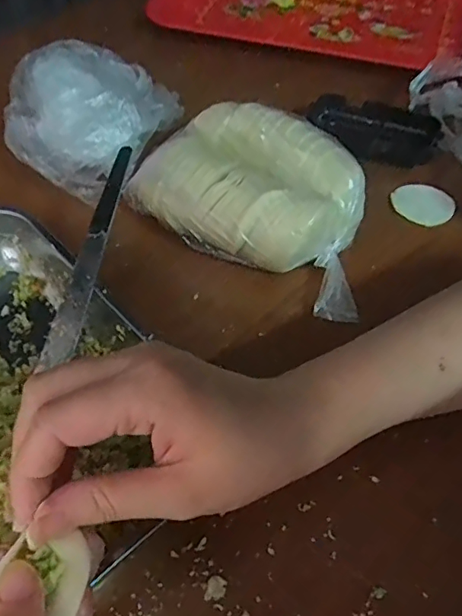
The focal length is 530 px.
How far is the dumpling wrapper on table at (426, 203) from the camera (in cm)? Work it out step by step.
Edges: (390, 193), (453, 215)
True span ≈ 5.3 cm
Apparent span = √((453 − 390)² + (215 − 193)²) = 67 px
Depth = focal length × true span / apparent span = 530 × 5.3 / 67 = 41.9 cm
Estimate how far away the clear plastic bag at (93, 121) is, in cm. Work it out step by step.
Edges: (15, 66), (143, 153)
True span ≈ 12.4 cm
Apparent span = √((143 − 15)² + (153 − 66)²) = 155 px
Depth = focal length × true span / apparent span = 530 × 12.4 / 155 = 42.4 cm
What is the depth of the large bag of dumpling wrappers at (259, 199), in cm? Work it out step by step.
Edges: (125, 188), (358, 317)
True span ≈ 19.4 cm
Apparent span = √((358 − 125)² + (317 − 188)²) = 266 px
Depth = focal length × true span / apparent span = 530 × 19.4 / 266 = 38.7 cm
